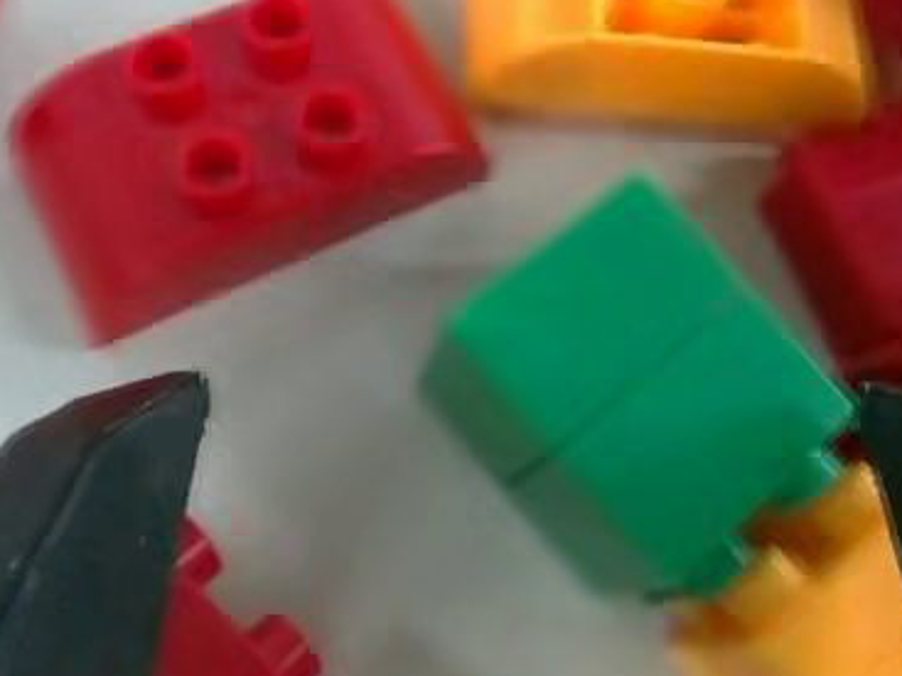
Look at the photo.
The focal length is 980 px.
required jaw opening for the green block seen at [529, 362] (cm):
1.8
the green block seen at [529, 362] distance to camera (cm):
10.6
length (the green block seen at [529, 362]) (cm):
3.8
